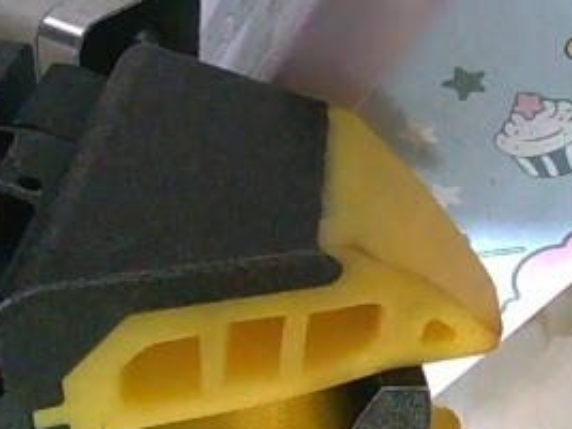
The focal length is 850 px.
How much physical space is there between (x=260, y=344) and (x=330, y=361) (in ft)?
0.03

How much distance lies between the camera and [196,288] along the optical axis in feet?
0.32

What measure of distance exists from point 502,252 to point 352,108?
0.04 meters

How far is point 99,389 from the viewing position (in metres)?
0.10

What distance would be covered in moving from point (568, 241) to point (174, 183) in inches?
3.26

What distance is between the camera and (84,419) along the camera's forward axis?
0.10 m

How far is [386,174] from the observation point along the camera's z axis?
124 mm

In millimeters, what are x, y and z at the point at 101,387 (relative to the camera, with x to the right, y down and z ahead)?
(-21, 20, 100)

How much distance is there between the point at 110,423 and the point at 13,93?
0.188 ft

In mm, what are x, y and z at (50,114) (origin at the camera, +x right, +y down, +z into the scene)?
(-33, -14, 126)

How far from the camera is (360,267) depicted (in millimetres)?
104

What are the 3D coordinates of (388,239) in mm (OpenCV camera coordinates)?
(14, 3, 110)

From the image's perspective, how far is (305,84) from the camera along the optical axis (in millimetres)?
143

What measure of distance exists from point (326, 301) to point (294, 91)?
0.04 meters

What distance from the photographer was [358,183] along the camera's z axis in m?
0.12

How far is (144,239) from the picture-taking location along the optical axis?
0.333 feet

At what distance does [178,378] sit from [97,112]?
1.59 inches

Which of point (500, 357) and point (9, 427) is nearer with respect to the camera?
point (9, 427)

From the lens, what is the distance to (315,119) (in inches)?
5.10
